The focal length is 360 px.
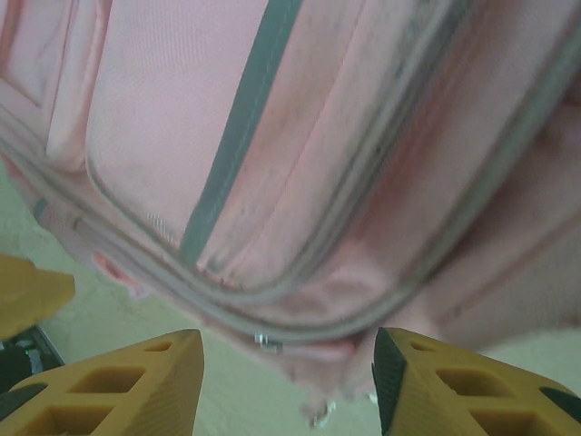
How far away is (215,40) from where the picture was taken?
0.13 m

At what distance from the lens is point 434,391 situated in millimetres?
62

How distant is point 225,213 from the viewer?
13.0 cm

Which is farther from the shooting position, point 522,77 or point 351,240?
point 351,240

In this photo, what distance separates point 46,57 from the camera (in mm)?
212

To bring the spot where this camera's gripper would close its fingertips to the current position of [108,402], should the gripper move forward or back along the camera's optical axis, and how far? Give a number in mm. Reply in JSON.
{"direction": "back", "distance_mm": 35}

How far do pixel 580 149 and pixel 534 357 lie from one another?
0.314 feet

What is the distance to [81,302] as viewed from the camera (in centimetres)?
36.5

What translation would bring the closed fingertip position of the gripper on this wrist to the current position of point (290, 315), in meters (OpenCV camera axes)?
(0.000, 0.004, 0.042)

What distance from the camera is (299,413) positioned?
0.685 feet

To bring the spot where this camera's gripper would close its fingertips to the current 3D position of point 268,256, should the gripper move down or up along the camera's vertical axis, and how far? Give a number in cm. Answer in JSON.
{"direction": "up", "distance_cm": 2.0}

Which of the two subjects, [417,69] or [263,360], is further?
[263,360]

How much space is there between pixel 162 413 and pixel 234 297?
0.07m

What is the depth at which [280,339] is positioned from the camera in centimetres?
14.2

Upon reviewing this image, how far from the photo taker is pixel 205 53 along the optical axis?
0.14m

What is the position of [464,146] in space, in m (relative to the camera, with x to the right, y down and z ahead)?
(0.047, -0.018, 0.095)

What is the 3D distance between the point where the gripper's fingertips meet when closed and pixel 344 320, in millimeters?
35

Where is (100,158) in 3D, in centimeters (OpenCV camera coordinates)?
(-9.0, -2.7, 17.0)

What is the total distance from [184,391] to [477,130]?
0.10 m

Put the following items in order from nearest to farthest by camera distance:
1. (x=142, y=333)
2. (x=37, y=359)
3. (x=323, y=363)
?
1. (x=323, y=363)
2. (x=142, y=333)
3. (x=37, y=359)

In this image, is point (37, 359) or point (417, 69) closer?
point (417, 69)

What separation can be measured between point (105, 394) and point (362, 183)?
0.08 meters

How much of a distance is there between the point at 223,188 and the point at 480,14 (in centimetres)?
9.1

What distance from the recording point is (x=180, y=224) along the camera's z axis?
5.64 inches

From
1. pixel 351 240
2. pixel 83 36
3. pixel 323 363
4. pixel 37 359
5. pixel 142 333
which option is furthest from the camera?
pixel 37 359

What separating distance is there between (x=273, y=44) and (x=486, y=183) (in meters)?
0.07

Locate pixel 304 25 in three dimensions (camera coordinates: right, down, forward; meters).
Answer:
(0.005, -0.059, 0.111)
